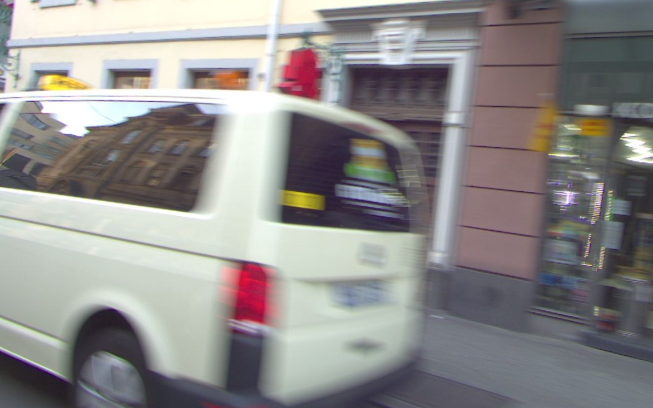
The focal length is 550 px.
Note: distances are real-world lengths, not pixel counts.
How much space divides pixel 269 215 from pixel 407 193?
129 centimetres

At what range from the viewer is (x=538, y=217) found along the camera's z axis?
613 cm

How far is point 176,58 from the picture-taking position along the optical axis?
10491 millimetres

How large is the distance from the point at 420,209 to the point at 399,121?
166 inches

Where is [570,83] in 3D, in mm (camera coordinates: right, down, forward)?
(2803, -1336, 6018)

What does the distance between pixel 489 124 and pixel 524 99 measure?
498mm

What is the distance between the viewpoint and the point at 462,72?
6.99 metres

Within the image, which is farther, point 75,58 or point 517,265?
point 75,58

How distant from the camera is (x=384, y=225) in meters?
3.16

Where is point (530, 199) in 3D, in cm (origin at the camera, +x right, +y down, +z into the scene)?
(238, -5, 619)

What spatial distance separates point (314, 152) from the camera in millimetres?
2735

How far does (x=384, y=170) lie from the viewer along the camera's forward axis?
10.5ft

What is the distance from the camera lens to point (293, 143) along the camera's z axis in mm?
2692

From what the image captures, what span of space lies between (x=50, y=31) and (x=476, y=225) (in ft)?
36.3

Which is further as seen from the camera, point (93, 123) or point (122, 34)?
point (122, 34)

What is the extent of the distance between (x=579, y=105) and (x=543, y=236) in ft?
4.90

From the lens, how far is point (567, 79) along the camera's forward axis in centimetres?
604

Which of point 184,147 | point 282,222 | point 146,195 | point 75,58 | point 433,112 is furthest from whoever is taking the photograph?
point 75,58

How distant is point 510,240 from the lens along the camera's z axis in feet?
20.7

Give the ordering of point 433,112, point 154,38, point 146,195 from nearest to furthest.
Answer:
point 146,195 < point 433,112 < point 154,38

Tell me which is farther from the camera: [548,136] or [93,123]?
[548,136]

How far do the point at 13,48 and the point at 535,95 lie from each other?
41.9 feet

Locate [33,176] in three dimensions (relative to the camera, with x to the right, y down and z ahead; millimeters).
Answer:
(-1764, -162, 3550)
